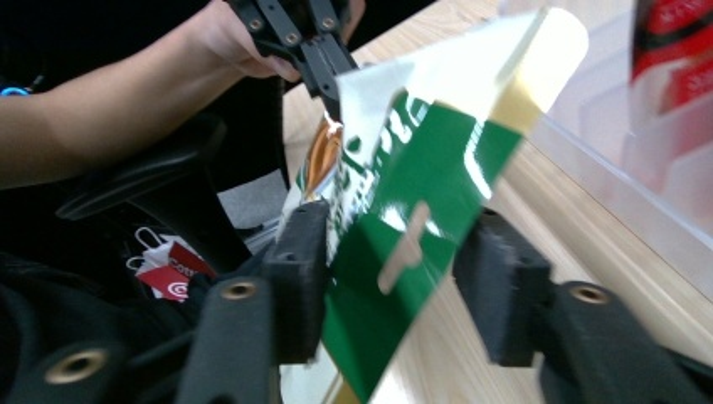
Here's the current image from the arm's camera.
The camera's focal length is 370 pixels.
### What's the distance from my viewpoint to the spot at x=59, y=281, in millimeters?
453 millimeters.

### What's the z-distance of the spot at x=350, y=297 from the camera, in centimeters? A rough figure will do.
10 centimeters.

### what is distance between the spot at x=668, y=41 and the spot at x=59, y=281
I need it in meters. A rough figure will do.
0.60 meters.

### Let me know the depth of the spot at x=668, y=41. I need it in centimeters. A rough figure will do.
14 centimeters.

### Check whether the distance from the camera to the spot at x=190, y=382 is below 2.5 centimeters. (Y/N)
N.

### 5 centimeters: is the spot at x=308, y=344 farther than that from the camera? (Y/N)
Y.

